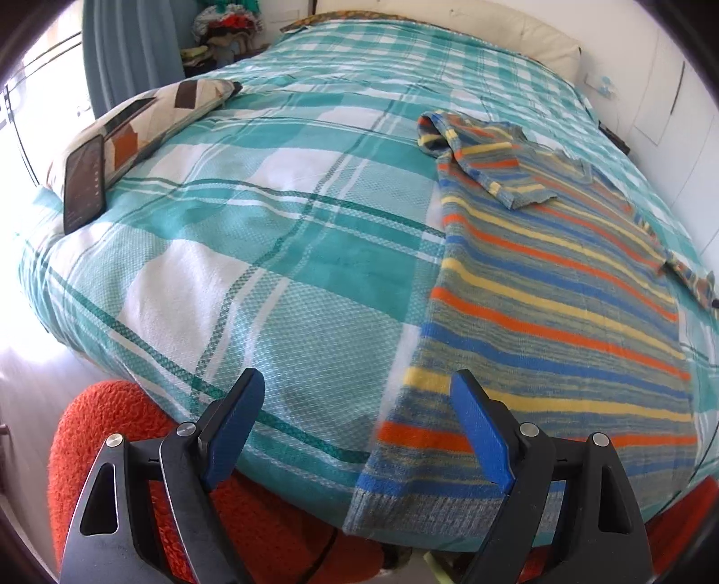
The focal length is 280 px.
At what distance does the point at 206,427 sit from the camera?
0.069 metres

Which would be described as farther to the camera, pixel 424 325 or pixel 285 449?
pixel 424 325

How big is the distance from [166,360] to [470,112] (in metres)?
0.556

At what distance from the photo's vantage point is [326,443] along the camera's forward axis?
0.111 meters

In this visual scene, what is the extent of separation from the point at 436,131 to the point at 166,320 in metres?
0.319

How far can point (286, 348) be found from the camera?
0.129 metres

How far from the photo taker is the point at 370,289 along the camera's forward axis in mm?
160

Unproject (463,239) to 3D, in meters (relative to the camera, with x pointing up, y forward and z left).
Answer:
(0.043, 0.189, -0.078)

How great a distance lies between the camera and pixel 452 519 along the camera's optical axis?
0.097 metres

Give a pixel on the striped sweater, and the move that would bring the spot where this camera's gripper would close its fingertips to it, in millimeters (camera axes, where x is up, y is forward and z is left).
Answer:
(553, 288), offset (43, 45, -153)

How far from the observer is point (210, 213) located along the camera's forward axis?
0.653ft

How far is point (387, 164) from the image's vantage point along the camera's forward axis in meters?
0.250

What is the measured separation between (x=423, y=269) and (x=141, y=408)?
0.195 meters

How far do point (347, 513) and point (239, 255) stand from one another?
162mm

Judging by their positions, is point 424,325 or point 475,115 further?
point 475,115

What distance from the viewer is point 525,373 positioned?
0.444 feet

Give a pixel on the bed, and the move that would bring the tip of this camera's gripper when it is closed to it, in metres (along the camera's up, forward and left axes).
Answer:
(270,252), offset (0.065, 0.041, 0.055)

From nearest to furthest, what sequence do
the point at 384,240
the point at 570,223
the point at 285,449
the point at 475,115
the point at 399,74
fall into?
the point at 285,449 → the point at 384,240 → the point at 570,223 → the point at 475,115 → the point at 399,74

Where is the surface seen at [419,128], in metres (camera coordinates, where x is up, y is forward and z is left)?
(0.200, 0.276, -0.074)
